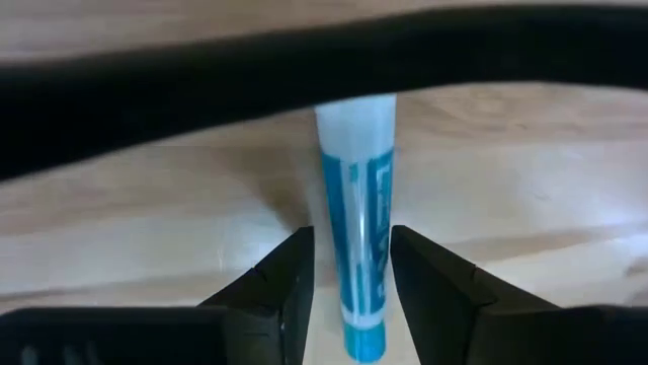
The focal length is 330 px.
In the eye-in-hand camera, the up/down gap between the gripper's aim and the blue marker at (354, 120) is 1.7 in up.
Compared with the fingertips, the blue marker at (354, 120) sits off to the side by 0.1 in to the left.
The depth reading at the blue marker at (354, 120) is 3.3 in.
